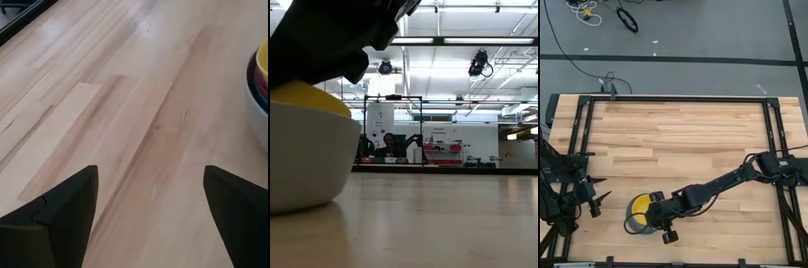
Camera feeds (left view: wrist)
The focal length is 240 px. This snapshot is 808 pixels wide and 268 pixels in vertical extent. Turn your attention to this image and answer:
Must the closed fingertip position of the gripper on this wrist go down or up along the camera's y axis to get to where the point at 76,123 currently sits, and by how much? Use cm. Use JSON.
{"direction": "up", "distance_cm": 3.2}

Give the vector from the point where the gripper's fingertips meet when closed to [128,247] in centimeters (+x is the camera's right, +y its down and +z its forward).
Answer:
(-1.3, 6.9, 7.8)

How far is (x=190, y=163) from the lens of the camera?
22.4 cm

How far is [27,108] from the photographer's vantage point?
316mm

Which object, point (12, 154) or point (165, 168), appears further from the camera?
point (12, 154)

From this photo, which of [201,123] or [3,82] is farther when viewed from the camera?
[3,82]

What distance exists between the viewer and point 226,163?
0.715 feet

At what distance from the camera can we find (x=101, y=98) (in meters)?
0.303

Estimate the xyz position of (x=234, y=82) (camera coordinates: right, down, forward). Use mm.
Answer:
(116, -60, 280)

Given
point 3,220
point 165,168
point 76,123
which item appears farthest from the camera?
point 76,123

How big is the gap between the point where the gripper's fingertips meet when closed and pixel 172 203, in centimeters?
10.5

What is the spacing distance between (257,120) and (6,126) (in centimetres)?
28.2

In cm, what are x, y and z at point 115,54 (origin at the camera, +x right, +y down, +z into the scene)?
(-2.9, -11.8, 35.9)

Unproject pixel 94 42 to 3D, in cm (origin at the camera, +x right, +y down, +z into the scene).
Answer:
(-6.5, -15.0, 39.3)

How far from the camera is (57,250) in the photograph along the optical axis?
6.3 cm

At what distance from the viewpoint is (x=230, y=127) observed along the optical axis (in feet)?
0.793

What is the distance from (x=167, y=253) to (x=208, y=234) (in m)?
0.034

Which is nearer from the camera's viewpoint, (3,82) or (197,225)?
(197,225)

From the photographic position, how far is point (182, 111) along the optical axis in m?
0.266

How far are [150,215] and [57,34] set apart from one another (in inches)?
14.64

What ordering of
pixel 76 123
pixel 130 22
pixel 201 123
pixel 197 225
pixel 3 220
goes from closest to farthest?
pixel 3 220 < pixel 197 225 < pixel 201 123 < pixel 76 123 < pixel 130 22

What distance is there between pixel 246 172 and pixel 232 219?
142 mm

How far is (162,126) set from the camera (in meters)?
0.258

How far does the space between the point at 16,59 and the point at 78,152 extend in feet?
0.828

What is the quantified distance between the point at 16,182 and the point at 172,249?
168mm

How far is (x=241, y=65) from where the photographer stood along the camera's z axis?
0.296m

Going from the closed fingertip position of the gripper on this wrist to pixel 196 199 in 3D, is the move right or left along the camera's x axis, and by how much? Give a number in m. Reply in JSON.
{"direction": "right", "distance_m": 0.043}
